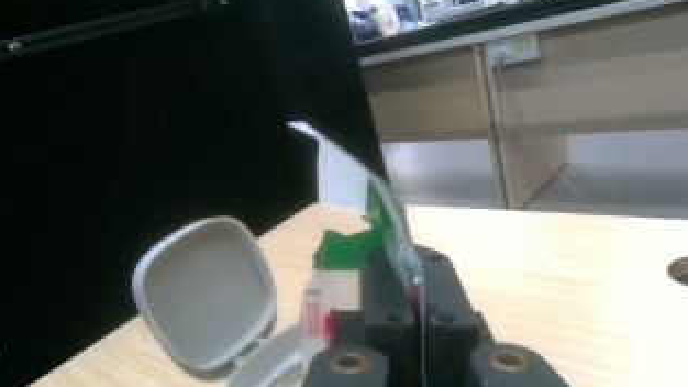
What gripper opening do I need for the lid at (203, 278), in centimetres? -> Around 7.5 cm.
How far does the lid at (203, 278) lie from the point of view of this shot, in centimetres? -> Around 25.9 cm.
